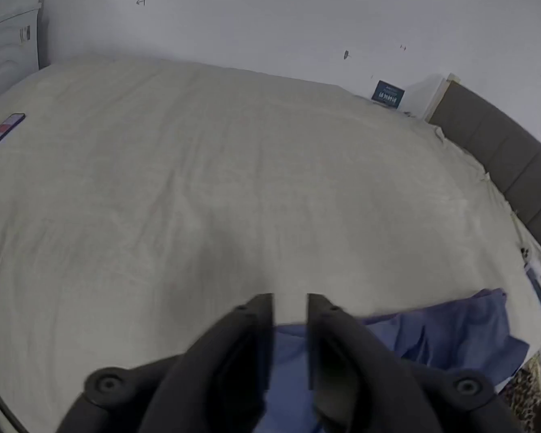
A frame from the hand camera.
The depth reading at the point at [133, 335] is 7.2 inches.
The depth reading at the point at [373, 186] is 16.9 inches.
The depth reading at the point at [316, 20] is 28.7 inches.
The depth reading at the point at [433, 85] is 36.2 inches.
